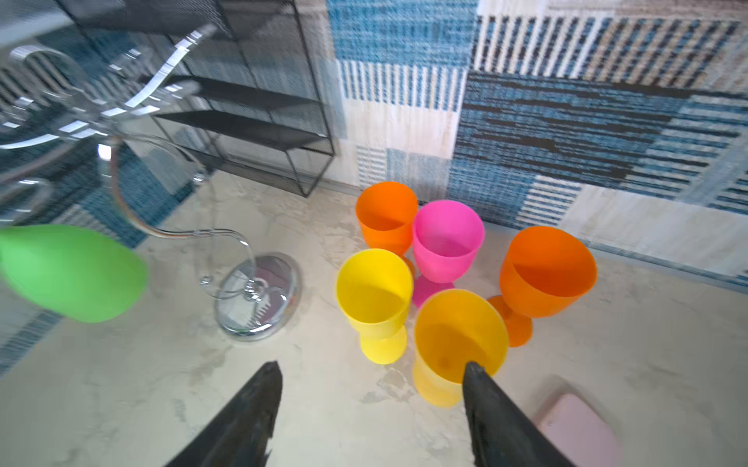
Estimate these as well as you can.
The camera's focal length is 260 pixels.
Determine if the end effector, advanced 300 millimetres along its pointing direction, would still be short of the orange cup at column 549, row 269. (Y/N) N
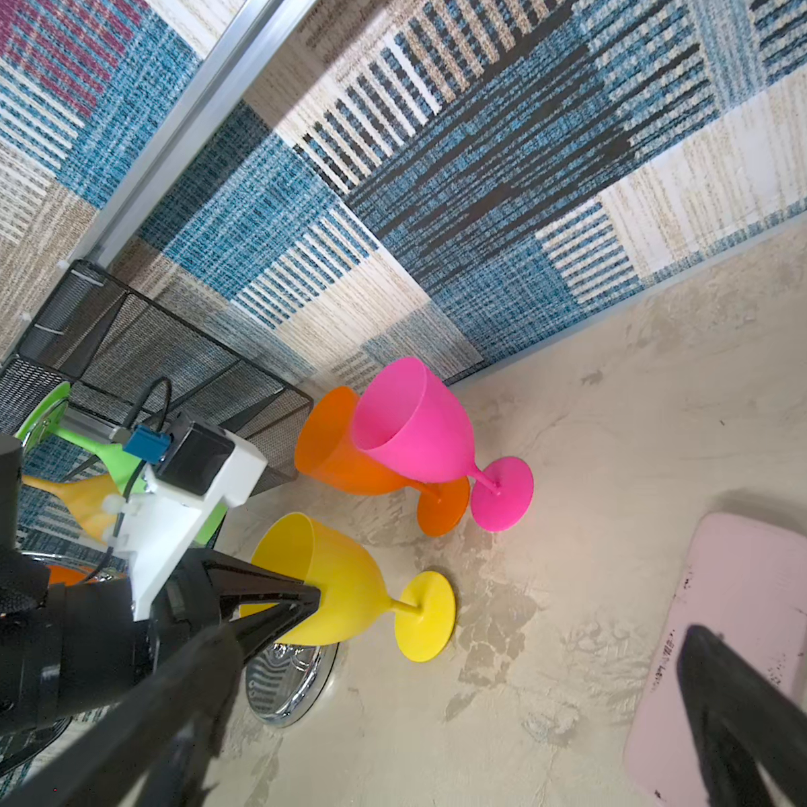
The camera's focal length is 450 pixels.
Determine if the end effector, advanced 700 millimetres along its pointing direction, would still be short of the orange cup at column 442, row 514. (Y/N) N
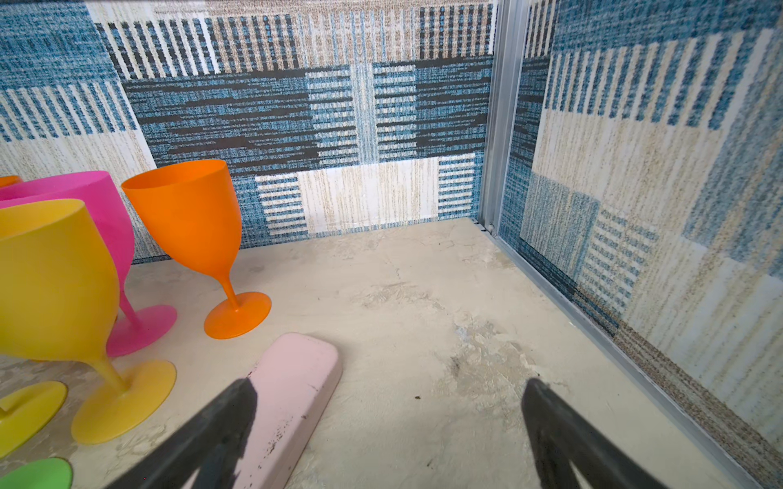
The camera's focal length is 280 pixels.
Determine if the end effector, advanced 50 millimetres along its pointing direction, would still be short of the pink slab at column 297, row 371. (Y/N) Y
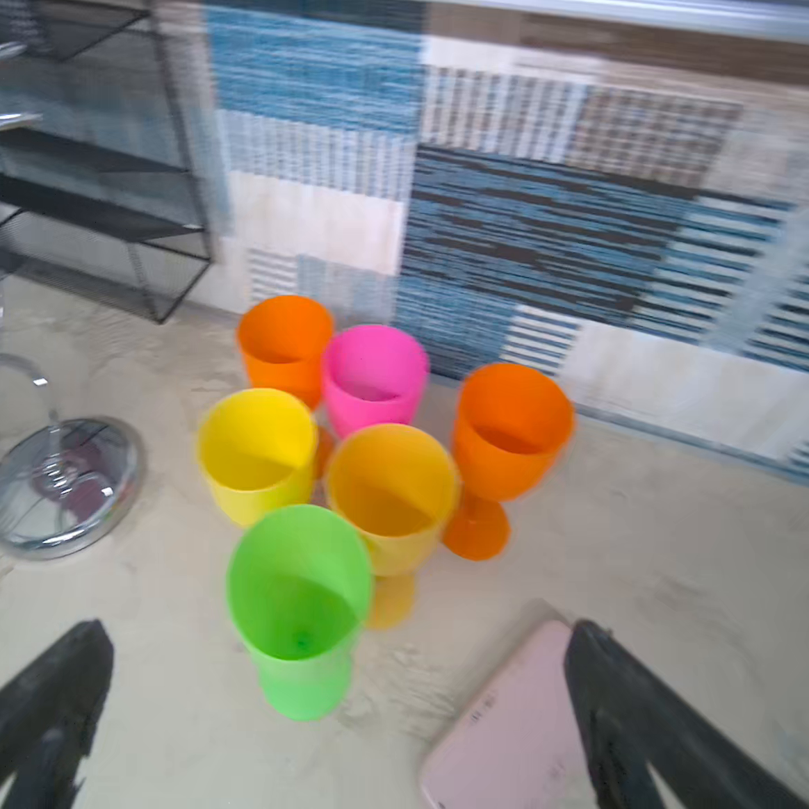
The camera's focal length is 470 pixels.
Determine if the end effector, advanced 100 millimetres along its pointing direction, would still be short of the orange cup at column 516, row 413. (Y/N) Y
